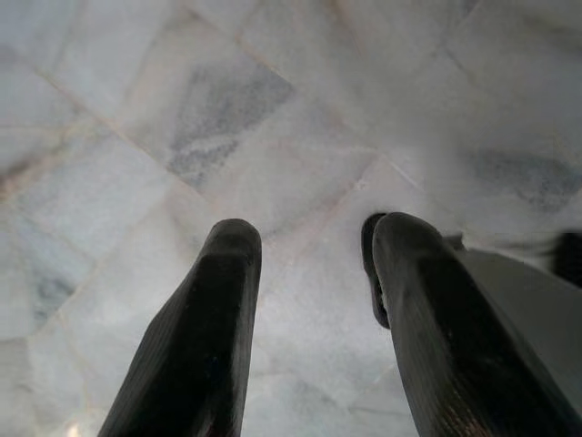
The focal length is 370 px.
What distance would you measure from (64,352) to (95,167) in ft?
1.22

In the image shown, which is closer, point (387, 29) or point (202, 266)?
point (202, 266)

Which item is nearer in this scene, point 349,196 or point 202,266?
point 202,266

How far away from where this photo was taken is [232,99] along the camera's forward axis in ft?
2.10

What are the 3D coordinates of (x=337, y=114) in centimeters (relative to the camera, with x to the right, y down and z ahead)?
(7.1, -17.3, 62.0)

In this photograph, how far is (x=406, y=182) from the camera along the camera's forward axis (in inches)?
24.23

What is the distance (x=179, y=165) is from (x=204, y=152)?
0.05 meters

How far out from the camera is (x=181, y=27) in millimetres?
642

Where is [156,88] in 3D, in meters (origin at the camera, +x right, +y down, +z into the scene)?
(-0.249, -0.230, 0.655)

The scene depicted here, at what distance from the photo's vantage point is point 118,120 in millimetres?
668

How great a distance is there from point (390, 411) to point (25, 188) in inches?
31.32

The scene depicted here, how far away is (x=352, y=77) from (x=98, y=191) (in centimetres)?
50.4

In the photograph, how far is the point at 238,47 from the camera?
63.3 centimetres

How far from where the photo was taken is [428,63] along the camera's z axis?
59.9 centimetres

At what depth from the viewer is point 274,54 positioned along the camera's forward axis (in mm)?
626

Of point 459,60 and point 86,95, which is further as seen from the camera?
point 86,95

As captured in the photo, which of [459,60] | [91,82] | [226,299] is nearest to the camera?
[226,299]

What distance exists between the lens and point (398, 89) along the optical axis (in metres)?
0.61

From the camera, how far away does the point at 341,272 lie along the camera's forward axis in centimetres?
63.7

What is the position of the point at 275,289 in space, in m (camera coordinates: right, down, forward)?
(-0.036, 0.128, 0.653)

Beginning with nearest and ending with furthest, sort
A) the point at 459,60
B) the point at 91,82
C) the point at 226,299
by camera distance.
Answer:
the point at 226,299 < the point at 459,60 < the point at 91,82

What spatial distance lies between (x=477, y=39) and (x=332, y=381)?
2.053 feet

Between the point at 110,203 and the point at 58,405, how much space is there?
424 millimetres
